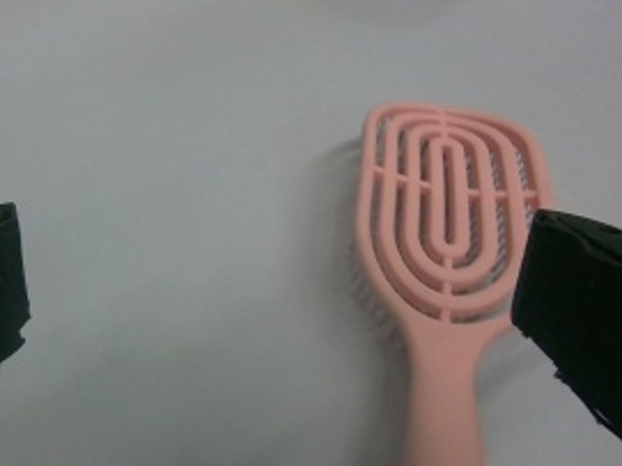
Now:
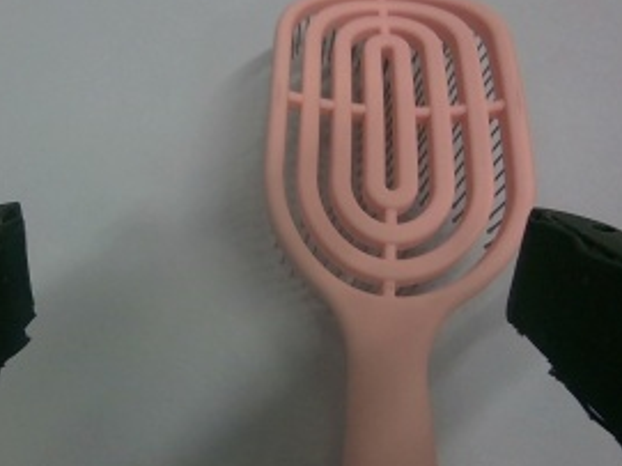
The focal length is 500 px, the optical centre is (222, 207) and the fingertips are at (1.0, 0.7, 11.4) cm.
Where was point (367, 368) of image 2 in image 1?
[427, 378]
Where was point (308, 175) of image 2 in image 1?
[387, 226]
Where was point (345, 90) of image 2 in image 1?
[415, 171]
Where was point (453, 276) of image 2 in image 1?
[493, 315]
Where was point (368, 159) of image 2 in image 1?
[432, 221]
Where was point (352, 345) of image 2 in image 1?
[415, 358]
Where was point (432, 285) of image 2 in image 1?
[478, 319]
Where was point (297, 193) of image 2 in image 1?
[378, 239]
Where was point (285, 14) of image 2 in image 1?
[371, 114]
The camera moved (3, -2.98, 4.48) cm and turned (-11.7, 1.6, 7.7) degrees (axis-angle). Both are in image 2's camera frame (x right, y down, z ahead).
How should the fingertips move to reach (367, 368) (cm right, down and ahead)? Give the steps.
Match in image 1: (427, 378)
Lens distortion: small
Without the rotation = (427, 378) rotated by (11.7, -1.6, -7.7) degrees = (416, 243)
Disparity in y = 243 − 368 = -125 px
Pixels from centre = 243 − 207 = 36 px
Depth = (focal length × move down − pixels from centre × move ahead) ÷ disparity = (500 × (-2.98) − 36 × 4.48) ÷ (-125) = (-1490 − 161.28) ÷ (-125) = -1651.28 ÷ (-125) = 13.2 cm
Right of the camera = (x − centre x) × depth ÷ focal length = (367 − 222) × 13.2 ÷ 500 = 3.8 cm
Down from the camera = (y − centre y) × depth ÷ focal length = (368 − 207) × 13.2 ÷ 500 = 4.3 cm
From the fingertips = (right, down, depth) − fingertips = (3.8, 4.3, 13.2) − (1.0, 0.7, 11.4) = (2.8, 3.6, 1.8) cm
Would closing now pinch that exact spot? no
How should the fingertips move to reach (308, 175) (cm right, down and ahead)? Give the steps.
Match in image 1: (387, 226)
Lens distortion: small
Without the rotation = (387, 226) rotated by (11.7, -1.6, -7.7) degrees = (369, 102)
Disparity in y = 102 − 175 = -73 px
Pixels from centre = 102 − 207 = -105 px
Depth = (focal length × move down − pixels from centre × move ahead) ÷ disparity = (500 × (-2.98) − (-105) × 4.48) ÷ (-73) = (-1490 − (-470.4)) ÷ (-73) = -1019.6 ÷ (-73) = 14.0 cm
Right of the camera = (x − centre x) × depth ÷ focal length = (308 − 222) × 14.0 ÷ 500 = 2.4 cm
Down from the camera = (y − centre y) × depth ÷ focal length = (175 − 207) × 14.0 ÷ 500 = -0.9 cm
From the fingertips = (right, down, depth) − fingertips = (2.4, -0.9, 14.0) − (1.0, 0.7, 11.4) = (1.4, -1.6, 2.6) cm
Would closing now pinch that exact spot? no
